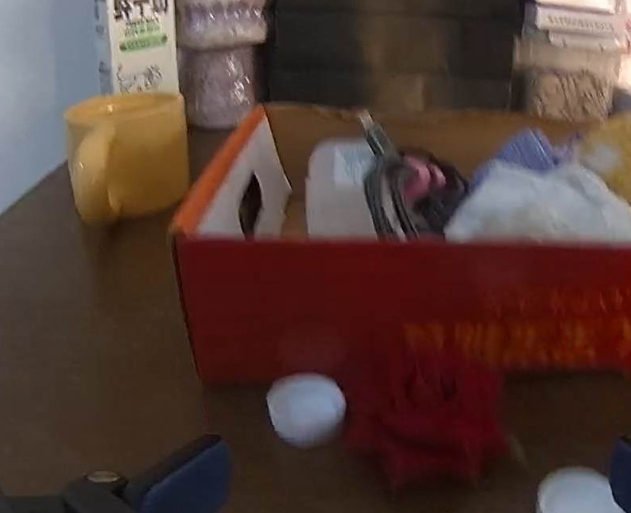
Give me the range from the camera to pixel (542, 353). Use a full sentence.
The range from the camera to pixel (542, 353) is 236 millimeters.
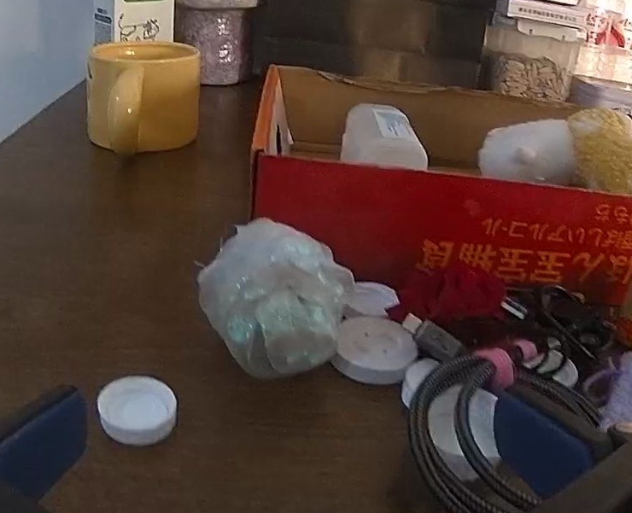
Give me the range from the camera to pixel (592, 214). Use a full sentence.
The range from the camera to pixel (592, 214) is 320 millimeters.
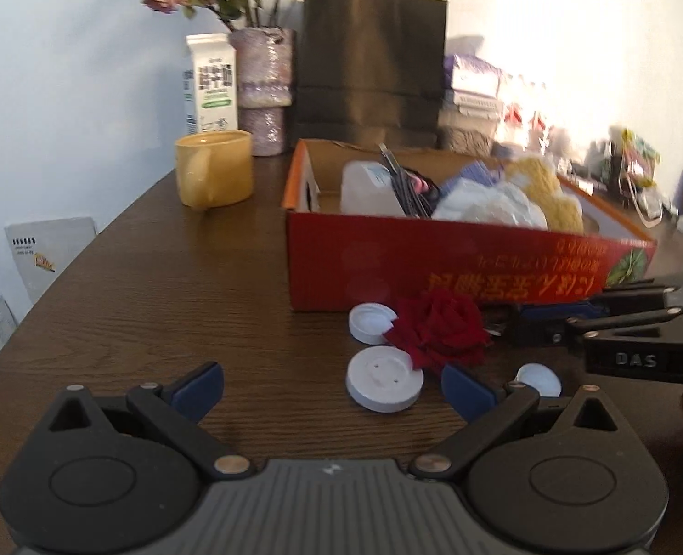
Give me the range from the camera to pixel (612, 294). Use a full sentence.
The range from the camera to pixel (612, 294) is 173 millimeters.
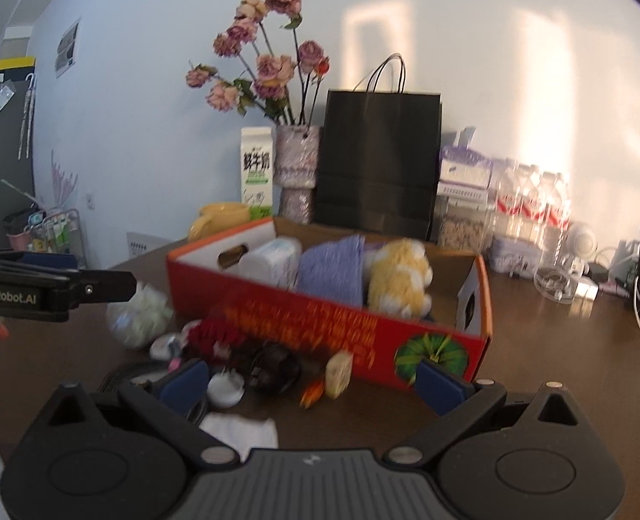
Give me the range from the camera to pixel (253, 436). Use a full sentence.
The range from the camera to pixel (253, 436) is 191 millimeters.
